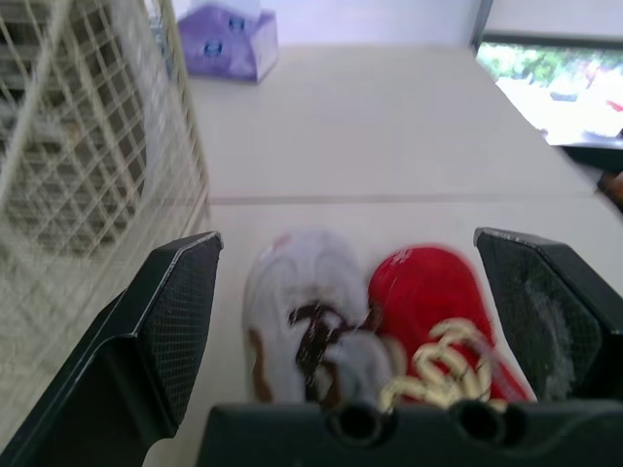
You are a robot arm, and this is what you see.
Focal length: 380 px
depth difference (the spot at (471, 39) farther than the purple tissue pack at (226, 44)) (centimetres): 30.3
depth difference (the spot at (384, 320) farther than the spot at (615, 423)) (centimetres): 14.2
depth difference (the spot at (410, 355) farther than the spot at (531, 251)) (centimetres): 9.7
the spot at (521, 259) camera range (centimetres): 7.9
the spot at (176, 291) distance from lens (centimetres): 7.2
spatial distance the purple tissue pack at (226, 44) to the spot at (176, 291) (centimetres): 45.5
